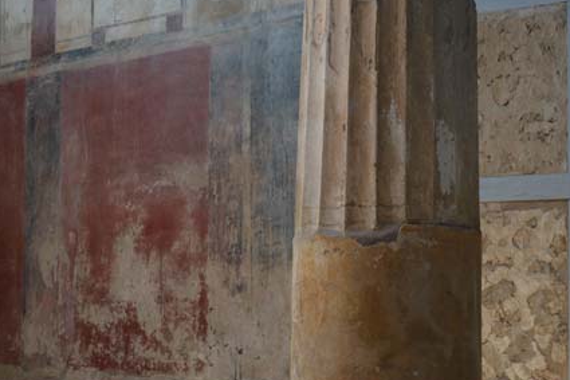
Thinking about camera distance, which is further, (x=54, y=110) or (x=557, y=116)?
(x=54, y=110)

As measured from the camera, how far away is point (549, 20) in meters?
4.74

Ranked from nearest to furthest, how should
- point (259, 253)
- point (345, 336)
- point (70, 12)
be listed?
point (345, 336)
point (259, 253)
point (70, 12)

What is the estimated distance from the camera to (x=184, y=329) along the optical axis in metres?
7.11

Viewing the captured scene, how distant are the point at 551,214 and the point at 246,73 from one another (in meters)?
2.77

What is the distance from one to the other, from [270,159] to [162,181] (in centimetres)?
100

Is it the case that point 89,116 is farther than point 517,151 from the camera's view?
Yes

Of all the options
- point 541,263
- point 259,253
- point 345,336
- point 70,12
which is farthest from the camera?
point 70,12

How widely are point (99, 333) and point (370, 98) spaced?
528 centimetres

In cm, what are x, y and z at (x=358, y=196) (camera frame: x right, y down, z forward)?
(20, 2, 278)

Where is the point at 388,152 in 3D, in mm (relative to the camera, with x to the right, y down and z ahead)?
(277, -100, 2776)

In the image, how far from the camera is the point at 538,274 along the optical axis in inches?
184

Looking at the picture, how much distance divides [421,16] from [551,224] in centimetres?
212

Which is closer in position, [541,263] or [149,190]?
[541,263]

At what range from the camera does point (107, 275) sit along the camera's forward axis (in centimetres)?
762

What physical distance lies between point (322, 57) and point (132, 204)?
15.8ft

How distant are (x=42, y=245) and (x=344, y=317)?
5.77 m

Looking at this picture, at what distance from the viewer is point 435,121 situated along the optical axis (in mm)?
2810

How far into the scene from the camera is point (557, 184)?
15.3 ft

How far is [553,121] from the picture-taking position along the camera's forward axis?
4.69 m

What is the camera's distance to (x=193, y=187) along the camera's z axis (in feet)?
23.4

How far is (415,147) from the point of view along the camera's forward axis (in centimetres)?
278

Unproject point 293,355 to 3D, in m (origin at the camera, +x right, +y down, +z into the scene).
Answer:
(0.02, 0.46, 2.90)
